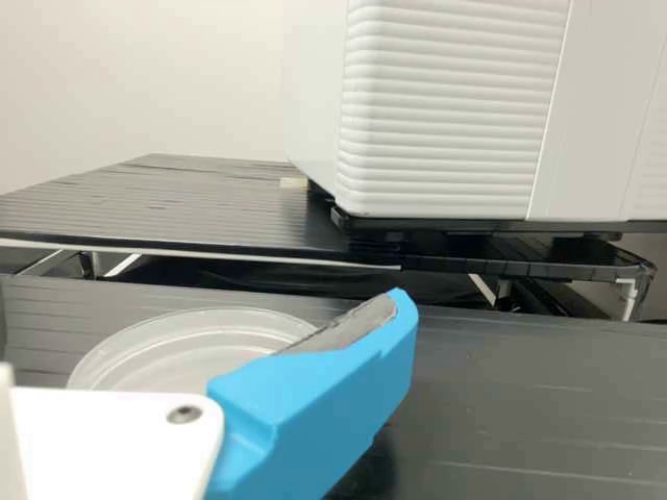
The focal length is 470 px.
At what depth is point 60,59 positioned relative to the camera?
0.94 meters

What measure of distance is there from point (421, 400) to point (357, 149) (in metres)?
0.15

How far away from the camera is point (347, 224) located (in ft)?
1.04

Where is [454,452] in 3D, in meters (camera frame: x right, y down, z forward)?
(0.043, 0.071, 0.166)

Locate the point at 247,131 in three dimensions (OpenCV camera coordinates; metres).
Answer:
(-0.178, -0.245, 0.981)

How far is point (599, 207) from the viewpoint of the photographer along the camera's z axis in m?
0.33

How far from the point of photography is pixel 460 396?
0.20 m

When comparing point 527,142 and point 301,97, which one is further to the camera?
point 301,97

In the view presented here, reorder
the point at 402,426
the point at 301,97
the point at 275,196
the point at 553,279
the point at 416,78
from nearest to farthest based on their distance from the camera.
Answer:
the point at 402,426 → the point at 416,78 → the point at 553,279 → the point at 301,97 → the point at 275,196

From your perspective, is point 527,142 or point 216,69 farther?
point 216,69

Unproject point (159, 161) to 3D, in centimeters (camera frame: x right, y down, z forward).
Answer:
(-30.4, -15.3, 83.1)

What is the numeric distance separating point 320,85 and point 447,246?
17.0 centimetres

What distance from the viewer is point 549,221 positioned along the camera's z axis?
0.33m

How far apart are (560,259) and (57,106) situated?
0.99 m

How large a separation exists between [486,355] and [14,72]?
1088 millimetres

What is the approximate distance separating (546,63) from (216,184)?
1.548 ft

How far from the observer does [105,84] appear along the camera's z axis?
0.95 meters

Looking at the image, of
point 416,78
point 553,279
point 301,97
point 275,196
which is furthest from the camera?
point 275,196

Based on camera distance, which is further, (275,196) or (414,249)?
(275,196)

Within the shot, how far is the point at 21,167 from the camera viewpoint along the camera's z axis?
3.307 ft

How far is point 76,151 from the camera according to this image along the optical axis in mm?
998

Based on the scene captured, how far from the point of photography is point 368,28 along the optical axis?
261 mm

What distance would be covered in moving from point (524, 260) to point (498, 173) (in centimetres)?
10.8
